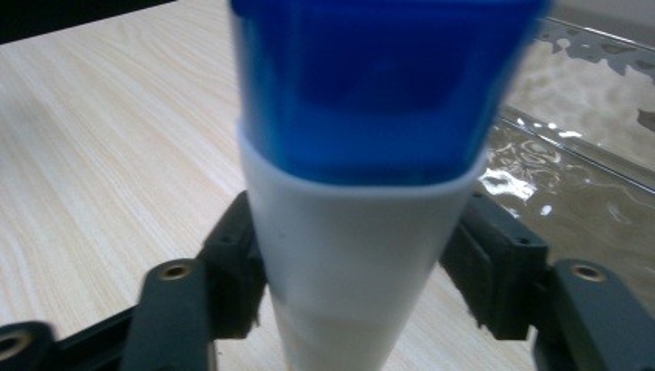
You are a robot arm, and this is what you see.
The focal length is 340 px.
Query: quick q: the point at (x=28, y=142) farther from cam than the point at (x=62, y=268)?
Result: yes
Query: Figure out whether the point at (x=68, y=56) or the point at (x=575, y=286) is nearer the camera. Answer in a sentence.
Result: Of the point at (x=68, y=56) and the point at (x=575, y=286), the one nearer the lens is the point at (x=575, y=286).
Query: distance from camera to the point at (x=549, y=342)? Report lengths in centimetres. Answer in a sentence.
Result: In camera coordinates, the point at (x=549, y=342) has a depth of 6.7 cm.
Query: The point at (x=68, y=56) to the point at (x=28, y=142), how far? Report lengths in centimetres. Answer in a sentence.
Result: A straight line from the point at (x=68, y=56) to the point at (x=28, y=142) would be 14.1 cm long.
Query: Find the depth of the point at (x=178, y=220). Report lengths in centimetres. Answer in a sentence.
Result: The distance between the lens and the point at (x=178, y=220) is 21.1 cm.
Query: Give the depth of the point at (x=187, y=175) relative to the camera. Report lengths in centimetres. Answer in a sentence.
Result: In camera coordinates, the point at (x=187, y=175) has a depth of 23.7 cm.
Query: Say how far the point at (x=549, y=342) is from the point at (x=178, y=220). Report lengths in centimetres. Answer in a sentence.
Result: The distance of the point at (x=549, y=342) from the point at (x=178, y=220) is about 20.0 cm.
